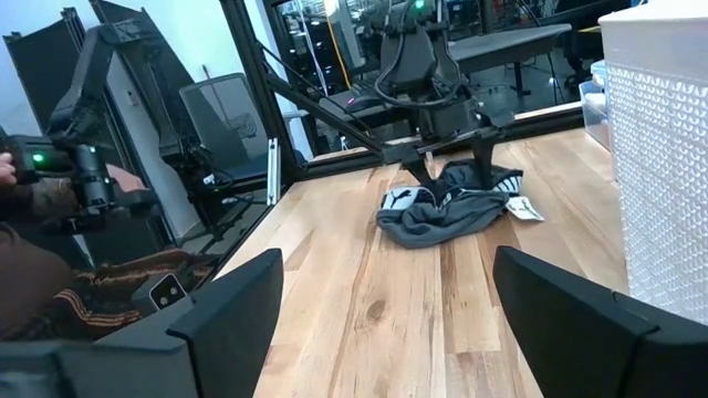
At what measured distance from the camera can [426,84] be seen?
42.7 centimetres

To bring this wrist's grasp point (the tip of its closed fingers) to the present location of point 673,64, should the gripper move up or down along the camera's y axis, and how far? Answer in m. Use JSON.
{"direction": "up", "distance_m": 0.086}

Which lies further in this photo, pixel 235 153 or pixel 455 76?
pixel 235 153

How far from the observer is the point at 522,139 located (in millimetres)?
689

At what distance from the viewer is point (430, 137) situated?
0.449 m

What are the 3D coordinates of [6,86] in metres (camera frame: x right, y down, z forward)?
(-1.576, -0.510, 1.600)

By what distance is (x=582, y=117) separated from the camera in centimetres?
67.8

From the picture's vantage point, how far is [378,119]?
3.686 ft

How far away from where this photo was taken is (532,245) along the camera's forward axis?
384 mm

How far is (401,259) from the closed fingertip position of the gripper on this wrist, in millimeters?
329

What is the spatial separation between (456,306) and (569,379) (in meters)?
0.271

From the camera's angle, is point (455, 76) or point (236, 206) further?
point (236, 206)

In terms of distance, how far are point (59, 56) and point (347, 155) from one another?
1.483m

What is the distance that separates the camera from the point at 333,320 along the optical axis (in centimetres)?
36.3

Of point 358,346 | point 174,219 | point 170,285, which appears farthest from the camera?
point 174,219

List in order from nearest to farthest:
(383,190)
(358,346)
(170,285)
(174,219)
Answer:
(358,346) < (170,285) < (383,190) < (174,219)

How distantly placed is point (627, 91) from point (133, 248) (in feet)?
7.660

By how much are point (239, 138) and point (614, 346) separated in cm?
295.9

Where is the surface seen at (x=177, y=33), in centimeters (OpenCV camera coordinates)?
(-128.9, -119.2, 254.9)

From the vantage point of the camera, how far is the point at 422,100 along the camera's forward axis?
429 mm

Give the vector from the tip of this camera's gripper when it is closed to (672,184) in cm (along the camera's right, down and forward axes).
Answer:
(16.1, -2.8, 8.5)

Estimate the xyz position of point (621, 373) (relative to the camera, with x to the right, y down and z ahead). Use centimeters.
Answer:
(4.6, 3.0, 6.2)

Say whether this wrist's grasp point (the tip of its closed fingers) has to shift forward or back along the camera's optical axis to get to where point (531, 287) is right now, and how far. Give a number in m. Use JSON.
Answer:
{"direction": "back", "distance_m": 0.022}

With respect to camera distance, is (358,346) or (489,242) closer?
(358,346)

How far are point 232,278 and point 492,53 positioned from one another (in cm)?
104.0

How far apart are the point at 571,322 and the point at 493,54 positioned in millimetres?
1027

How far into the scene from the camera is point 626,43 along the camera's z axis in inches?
8.18
